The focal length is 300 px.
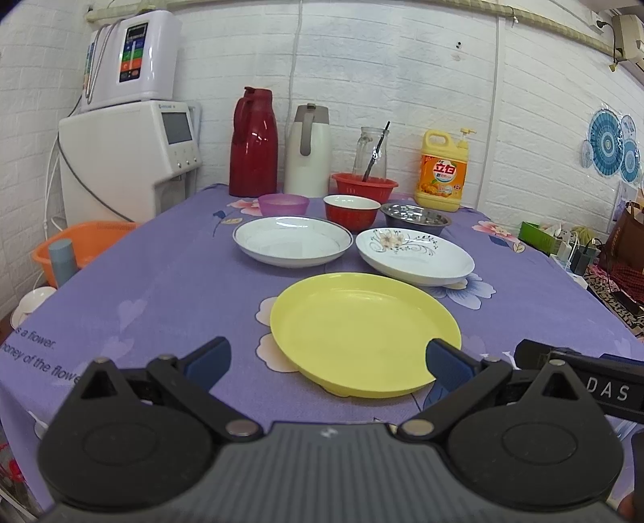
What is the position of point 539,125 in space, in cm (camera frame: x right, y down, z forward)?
(76.7, -52.5, 82.1)

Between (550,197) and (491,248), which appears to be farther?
(550,197)

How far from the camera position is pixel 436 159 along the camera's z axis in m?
0.794

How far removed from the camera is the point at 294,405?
0.203 meters

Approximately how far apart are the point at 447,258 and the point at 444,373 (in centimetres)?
37.1

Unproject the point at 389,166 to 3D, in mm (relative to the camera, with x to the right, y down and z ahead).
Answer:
(182, -322, 907)

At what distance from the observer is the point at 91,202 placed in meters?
0.674

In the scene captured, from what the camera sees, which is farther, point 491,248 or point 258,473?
point 491,248

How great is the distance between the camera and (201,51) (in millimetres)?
713

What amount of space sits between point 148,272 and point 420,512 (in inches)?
15.86

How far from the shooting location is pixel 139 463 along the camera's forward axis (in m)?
0.040

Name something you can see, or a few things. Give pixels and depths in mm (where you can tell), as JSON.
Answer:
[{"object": "flower-patterned white plate", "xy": [414, 254], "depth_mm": 478}, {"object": "red thermos", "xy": [252, 142], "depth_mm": 720}, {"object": "water dispenser", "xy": [128, 157]}, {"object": "red basket", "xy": [365, 187], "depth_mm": 747}, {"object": "white thermos", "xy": [306, 151], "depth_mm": 708}, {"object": "steel bowl", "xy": [414, 213]}]

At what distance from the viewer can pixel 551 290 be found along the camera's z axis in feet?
1.355

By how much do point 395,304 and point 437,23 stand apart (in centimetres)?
95.0

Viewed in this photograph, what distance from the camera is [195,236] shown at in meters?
0.466

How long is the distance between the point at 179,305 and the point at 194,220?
0.293 meters

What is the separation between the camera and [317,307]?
1.047 ft

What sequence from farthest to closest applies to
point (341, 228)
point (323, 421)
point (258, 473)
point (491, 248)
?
point (491, 248) → point (341, 228) → point (323, 421) → point (258, 473)
